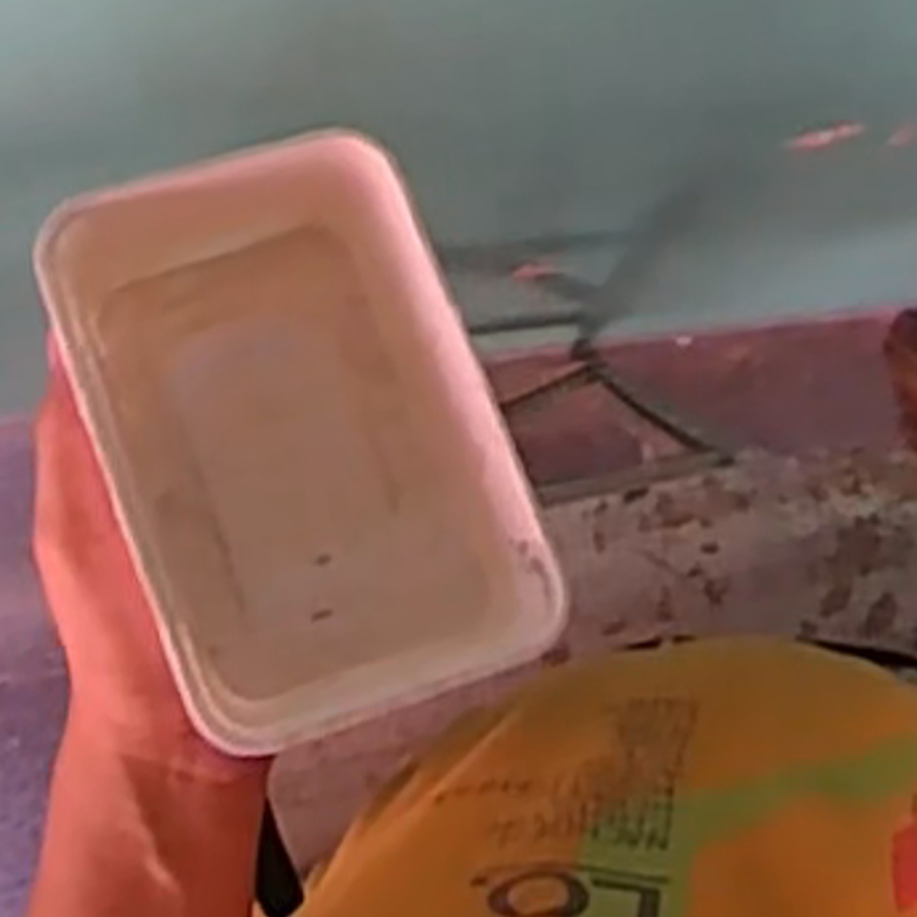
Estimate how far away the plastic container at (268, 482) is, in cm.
50.8
